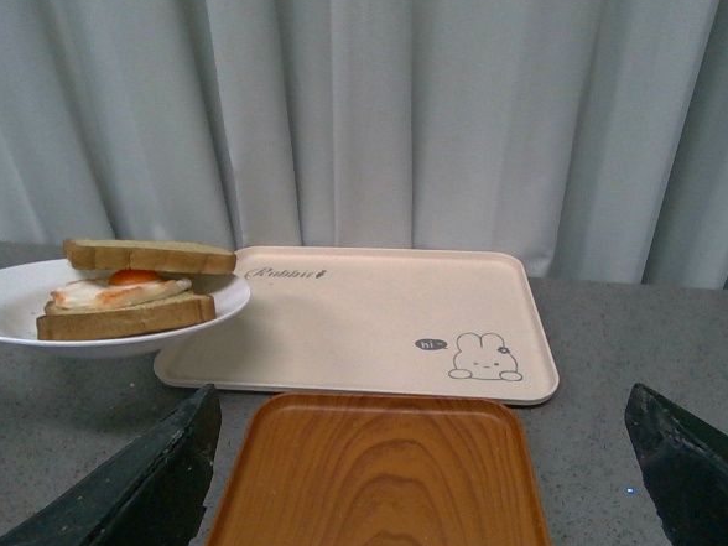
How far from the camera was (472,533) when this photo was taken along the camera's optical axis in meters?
0.323

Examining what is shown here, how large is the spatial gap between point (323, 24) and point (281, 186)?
0.622ft

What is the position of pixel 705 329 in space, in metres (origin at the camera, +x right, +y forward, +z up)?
(0.363, 0.511, -0.060)

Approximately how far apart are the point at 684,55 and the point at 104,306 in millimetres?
573

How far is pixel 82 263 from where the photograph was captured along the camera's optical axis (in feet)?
1.374

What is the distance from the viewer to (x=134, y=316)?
358 millimetres

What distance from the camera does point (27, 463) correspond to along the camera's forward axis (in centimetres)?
38.8

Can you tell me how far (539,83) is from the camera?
1.711 feet

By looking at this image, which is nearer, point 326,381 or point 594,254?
point 326,381

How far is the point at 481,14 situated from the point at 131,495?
0.542m

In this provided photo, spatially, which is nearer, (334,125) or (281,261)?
(334,125)

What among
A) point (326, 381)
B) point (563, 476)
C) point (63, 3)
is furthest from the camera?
point (63, 3)

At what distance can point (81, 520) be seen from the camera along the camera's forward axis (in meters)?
0.066

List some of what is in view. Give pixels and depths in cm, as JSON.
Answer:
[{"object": "beige rabbit-print tray", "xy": [373, 316], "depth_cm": 54.6}, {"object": "plate", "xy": [13, 292], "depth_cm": 42.1}]

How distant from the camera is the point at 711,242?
0.571 metres

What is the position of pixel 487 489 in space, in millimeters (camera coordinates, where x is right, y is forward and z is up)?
(90, 352, -158)

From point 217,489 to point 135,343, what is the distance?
12.4 centimetres

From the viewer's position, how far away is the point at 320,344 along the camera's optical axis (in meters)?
0.507
